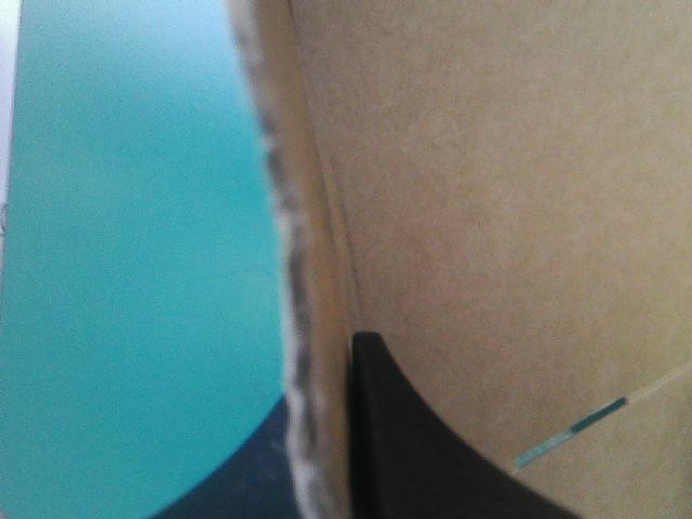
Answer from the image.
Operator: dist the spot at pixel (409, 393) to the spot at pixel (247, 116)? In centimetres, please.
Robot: 27.3
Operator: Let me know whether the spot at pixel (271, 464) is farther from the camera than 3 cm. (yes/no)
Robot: Yes
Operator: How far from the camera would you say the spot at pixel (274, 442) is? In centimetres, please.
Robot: 7.6
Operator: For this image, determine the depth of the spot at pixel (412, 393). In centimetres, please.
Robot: 8.9
